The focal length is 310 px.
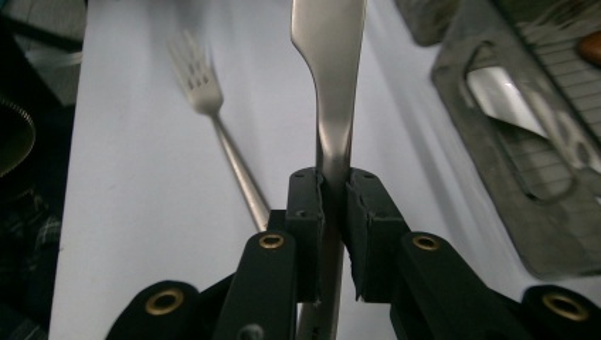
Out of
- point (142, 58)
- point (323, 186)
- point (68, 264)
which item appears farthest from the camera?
point (142, 58)

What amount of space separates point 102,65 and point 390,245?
10.49 inches

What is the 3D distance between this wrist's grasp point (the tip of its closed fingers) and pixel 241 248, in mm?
86

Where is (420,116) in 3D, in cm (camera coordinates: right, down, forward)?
(8.1, -3.6, 20.7)

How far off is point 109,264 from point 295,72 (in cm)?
17.4

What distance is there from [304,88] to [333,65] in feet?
0.429

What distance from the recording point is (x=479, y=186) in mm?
184

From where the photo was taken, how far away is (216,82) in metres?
0.229

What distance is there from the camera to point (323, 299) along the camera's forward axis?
0.337ft

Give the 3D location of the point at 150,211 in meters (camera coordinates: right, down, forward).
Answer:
(-0.092, 0.025, 0.190)

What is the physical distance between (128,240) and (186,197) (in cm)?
4.1

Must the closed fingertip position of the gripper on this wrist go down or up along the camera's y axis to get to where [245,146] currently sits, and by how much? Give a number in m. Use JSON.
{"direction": "up", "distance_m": 0.024}

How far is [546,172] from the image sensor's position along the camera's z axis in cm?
18.4

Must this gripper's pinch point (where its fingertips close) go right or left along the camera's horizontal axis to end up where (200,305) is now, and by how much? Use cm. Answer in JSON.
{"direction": "left", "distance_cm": 2.8}

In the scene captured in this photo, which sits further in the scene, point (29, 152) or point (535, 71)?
point (29, 152)

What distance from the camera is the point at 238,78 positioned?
229 millimetres

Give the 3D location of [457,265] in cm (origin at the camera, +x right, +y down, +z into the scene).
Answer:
(3.1, 1.9, 6.1)

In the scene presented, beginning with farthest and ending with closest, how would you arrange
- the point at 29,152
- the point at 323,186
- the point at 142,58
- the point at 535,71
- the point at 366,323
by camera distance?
the point at 29,152, the point at 142,58, the point at 366,323, the point at 535,71, the point at 323,186

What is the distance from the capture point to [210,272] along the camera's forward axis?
0.173 metres

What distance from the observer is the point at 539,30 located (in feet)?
0.735

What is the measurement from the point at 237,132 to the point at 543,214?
0.579 feet

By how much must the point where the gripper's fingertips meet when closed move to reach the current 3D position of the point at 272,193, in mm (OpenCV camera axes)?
(-26, 6, 78)

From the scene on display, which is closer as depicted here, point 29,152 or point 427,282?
point 427,282

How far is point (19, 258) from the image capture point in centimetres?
25.8

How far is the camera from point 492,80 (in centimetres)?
19.1

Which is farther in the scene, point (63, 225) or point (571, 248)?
point (63, 225)

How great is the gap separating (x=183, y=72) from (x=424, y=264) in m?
0.227
